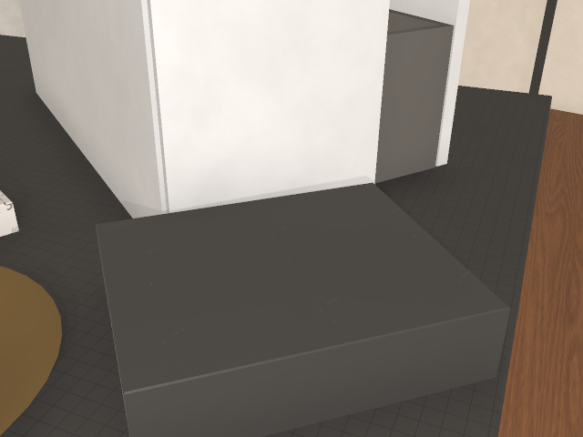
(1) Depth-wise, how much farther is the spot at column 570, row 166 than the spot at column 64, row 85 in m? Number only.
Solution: 1.808
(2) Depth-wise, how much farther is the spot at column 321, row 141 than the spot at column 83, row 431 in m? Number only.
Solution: 0.158
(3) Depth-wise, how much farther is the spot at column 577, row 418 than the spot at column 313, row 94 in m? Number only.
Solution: 0.861
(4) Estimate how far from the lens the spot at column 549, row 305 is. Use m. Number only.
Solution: 1.652
